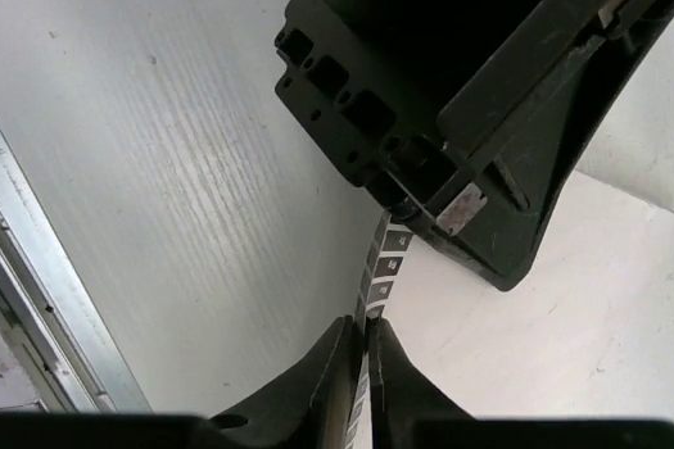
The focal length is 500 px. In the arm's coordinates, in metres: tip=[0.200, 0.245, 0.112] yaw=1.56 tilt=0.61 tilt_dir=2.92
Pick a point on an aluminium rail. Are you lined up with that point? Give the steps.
Aluminium rail: at (36, 277)
Going straight down, the gripper lands at: (340, 249)
Gap right in the image ≈ -0.140 m
Gap up in the image ≈ -0.011 m
Image right, in the arm's axes = (cos(yaw), sin(yaw)) = (cos(1.56), sin(1.56)) = (0.011, 1.000)
Image up, in the arm's axes = (-sin(yaw), cos(yaw)) = (-1.000, 0.011)
Move = gap right × image right + gap up × image up = -0.140 × (0.011, 1.000) + (-0.011) × (-1.000, 0.011) = (0.009, -0.140) m
New position = tip + move = (0.200, 0.245) + (0.009, -0.140) = (0.209, 0.105) m
Distance to move = √(0.009² + (-0.140)²) = 0.140 m
Lined up (within 0.02 m)? 0.140 ≥ 0.02, so no
